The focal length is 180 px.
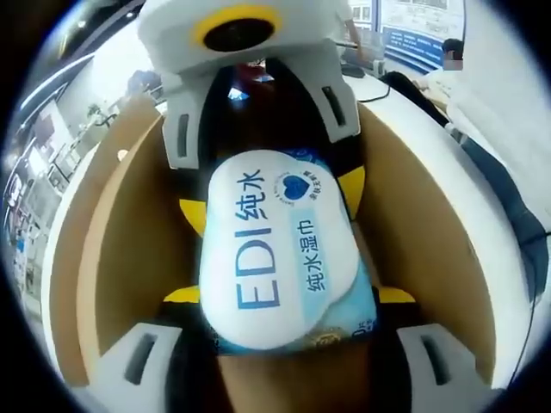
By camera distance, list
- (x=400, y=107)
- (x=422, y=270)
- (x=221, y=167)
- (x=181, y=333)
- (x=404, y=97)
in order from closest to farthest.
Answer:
(x=181, y=333) < (x=422, y=270) < (x=221, y=167) < (x=400, y=107) < (x=404, y=97)

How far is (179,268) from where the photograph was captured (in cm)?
10.7

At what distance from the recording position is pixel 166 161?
4.73 inches

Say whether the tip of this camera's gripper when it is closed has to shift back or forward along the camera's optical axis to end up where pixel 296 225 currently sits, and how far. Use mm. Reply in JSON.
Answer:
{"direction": "back", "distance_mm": 44}

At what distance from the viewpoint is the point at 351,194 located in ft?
0.384

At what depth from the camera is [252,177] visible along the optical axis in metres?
0.096

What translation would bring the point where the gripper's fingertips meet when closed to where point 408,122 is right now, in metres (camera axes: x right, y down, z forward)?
(0.230, -0.210, 0.128)

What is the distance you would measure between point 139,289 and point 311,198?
0.102m

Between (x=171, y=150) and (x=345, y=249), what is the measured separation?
0.351 feet

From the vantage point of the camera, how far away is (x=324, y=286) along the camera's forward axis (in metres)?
0.066

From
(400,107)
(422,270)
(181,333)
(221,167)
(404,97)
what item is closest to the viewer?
(181,333)

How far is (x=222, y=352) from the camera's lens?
0.201ft

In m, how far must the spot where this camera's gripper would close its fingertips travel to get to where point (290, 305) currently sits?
0.064

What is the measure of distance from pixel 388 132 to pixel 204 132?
0.101 meters

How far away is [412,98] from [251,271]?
982 mm

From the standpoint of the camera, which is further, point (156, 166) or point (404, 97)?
point (404, 97)

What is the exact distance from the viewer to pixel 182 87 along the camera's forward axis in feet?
0.223

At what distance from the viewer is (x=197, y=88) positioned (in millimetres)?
71

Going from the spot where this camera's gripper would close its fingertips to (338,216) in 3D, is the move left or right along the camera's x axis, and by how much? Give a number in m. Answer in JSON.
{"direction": "right", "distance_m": 0.028}

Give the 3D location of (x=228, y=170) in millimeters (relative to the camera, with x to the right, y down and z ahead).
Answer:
(-33, -22, 100)

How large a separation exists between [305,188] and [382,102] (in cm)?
35.4

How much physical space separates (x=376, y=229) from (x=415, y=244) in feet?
0.135

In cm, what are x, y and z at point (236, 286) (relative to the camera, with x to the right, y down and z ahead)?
(-2.0, 3.2, 6.8)

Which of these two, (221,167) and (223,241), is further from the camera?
(221,167)

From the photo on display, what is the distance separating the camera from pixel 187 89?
0.229ft

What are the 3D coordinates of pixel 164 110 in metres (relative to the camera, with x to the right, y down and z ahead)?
(-0.345, -0.278, 0.372)

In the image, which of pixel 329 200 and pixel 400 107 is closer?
pixel 329 200
